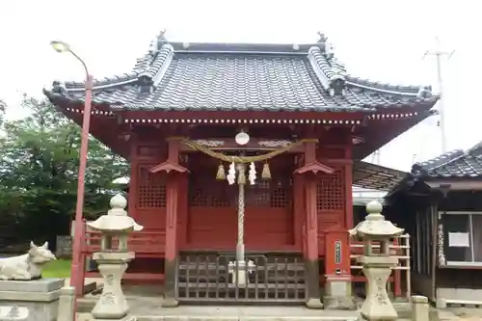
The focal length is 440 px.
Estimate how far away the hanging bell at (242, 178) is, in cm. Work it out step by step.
Opposite edges: (241, 169), (241, 184)
Physical size ≈ 36.2 cm
Apparent size = 184 − 169 = 15 px
Distance from the camera = focal length × physical size / apparent size = 440 × 36.2 / 15 = 1061.9 cm
